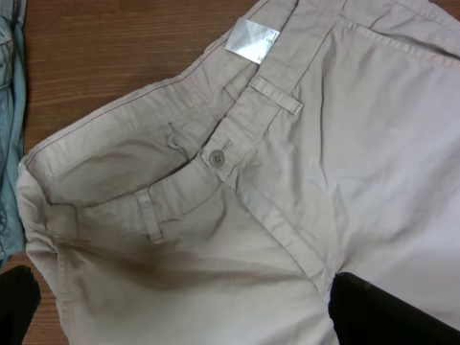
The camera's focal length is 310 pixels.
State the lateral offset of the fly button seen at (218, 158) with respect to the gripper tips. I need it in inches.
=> 1.4 right
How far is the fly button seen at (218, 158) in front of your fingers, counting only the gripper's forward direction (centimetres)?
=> 22.5
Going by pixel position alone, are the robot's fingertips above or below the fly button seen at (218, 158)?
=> below
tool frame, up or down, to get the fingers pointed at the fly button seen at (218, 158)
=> down
